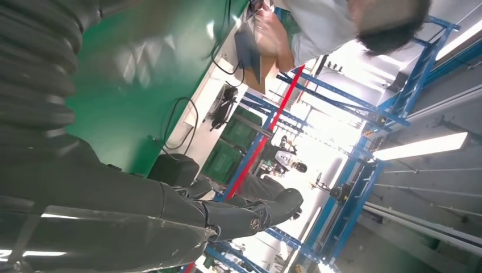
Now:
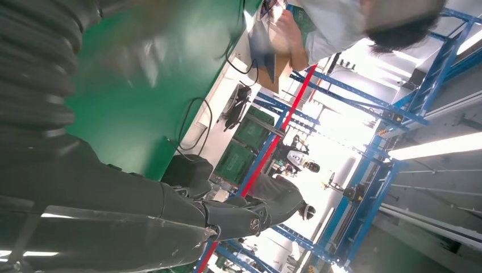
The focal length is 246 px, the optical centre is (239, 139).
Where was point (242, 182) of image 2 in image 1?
[230, 183]
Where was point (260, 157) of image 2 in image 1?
[247, 157]
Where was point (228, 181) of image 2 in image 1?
[216, 181]
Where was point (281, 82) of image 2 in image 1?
[268, 83]
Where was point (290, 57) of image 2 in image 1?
[276, 58]
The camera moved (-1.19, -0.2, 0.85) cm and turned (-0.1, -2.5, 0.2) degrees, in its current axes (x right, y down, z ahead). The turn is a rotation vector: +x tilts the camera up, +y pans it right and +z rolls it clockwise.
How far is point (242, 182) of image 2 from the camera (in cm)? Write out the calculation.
In image 1: (230, 183)
Lens distortion: small
Corrected for the turn = (230, 183) rotated by (0.1, 2.5, -0.2) degrees = (241, 183)
Parallax in x = 241 - 242 = -1 px, too small to triangulate
Depth by eye: about 264.2 cm
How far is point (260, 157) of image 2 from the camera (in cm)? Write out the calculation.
In image 1: (247, 157)
Lens distortion: small
Corrected for the turn = (247, 157) rotated by (0.1, 2.5, -0.2) degrees = (258, 157)
Parallax in x = 258 - 260 = -2 px, too small to triangulate
Depth by eye: about 257.0 cm
